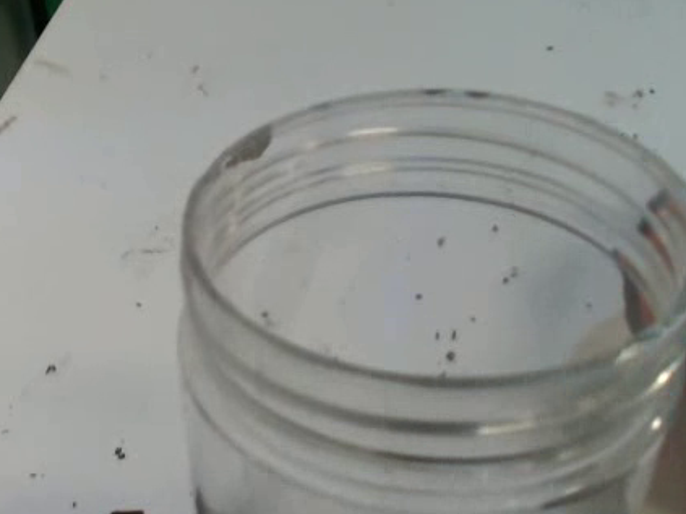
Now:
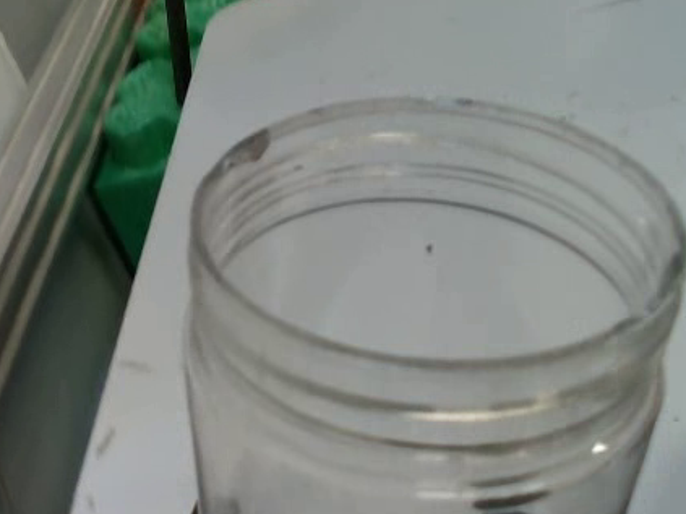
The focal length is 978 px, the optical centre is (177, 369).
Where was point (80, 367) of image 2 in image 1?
out of view
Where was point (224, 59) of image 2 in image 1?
out of view
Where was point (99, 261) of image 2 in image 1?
[15, 34]
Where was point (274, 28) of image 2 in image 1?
out of view
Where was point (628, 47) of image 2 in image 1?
out of view
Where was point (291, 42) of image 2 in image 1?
out of view
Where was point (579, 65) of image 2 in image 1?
out of view
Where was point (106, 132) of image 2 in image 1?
out of view
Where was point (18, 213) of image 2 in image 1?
out of view
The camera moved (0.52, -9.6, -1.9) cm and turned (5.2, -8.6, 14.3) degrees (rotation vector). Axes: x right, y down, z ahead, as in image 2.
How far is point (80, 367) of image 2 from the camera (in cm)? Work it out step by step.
Match in image 1: out of view, so can't triangulate
Depth by eye ~ 95.2 cm
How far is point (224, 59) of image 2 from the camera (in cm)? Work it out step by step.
Match in image 1: out of view, so can't triangulate
Depth by eye ~ 76.8 cm
